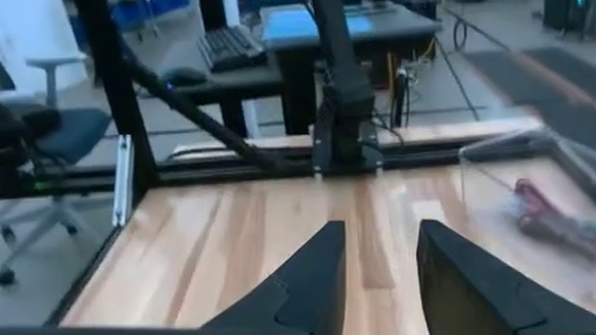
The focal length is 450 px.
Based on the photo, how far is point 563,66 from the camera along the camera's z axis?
3644 mm

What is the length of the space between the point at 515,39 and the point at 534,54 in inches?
20.76

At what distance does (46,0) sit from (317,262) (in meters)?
4.509

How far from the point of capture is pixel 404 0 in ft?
4.494

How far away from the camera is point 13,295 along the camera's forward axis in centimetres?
182.0

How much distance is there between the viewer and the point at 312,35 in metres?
1.098

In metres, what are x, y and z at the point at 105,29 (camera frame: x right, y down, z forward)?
(-0.285, -0.206, 0.679)

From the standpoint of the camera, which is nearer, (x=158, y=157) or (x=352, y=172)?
(x=352, y=172)

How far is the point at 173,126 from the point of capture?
124.44 inches

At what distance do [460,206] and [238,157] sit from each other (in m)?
0.419

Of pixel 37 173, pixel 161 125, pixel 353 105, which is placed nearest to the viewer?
pixel 353 105

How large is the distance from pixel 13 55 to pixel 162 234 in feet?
12.588

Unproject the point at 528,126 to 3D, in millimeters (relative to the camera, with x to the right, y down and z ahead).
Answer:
(464, -82, 844)

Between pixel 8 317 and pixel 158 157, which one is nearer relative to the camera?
pixel 158 157

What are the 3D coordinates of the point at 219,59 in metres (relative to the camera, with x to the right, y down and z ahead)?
(-0.210, -0.291, 1.208)

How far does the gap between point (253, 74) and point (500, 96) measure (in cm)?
266.2

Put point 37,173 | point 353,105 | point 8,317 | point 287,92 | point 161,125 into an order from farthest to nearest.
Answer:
1. point 161,125
2. point 8,317
3. point 287,92
4. point 37,173
5. point 353,105

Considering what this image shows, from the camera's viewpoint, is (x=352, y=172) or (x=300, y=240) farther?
(x=352, y=172)

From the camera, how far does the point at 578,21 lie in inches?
171.51

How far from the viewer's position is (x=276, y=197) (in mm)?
742

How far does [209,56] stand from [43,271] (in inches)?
50.80

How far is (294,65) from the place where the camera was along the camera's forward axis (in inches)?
43.83

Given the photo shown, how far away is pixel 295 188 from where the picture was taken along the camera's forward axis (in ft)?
2.481
